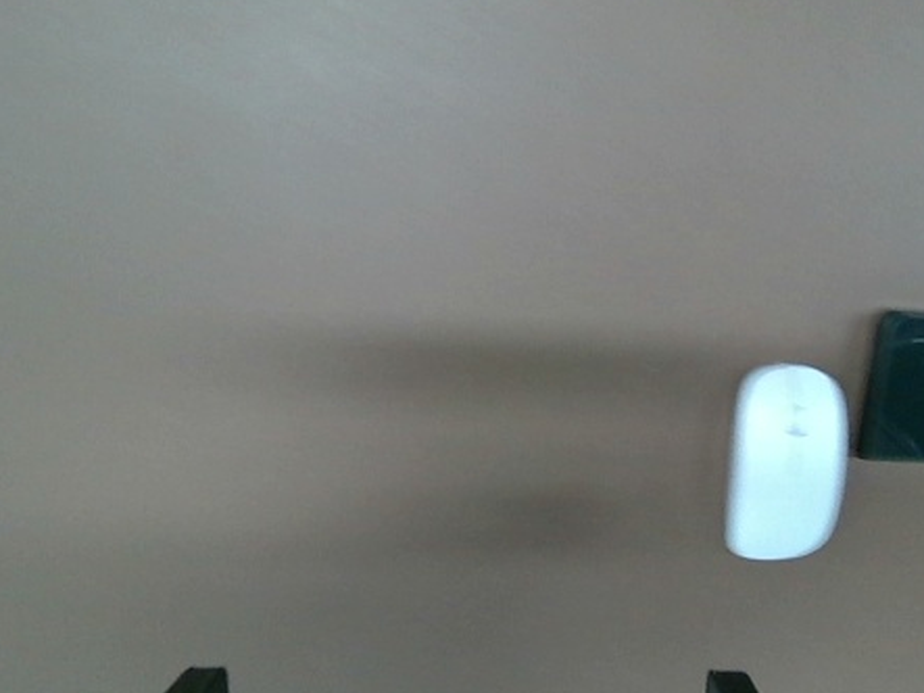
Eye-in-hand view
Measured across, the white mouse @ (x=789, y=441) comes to 6.1 centimetres.
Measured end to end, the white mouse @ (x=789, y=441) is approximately 10.8 centimetres.
